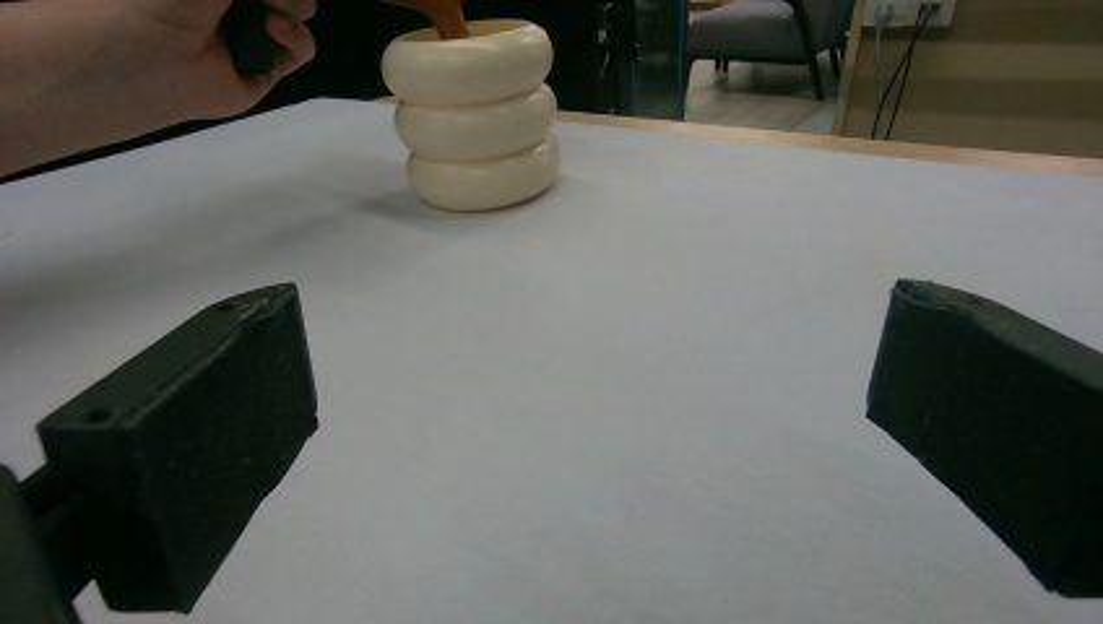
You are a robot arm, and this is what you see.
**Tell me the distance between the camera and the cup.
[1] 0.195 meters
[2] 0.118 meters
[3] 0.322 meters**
[3] 0.322 meters

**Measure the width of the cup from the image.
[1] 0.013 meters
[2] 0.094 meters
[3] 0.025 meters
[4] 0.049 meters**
[2] 0.094 meters

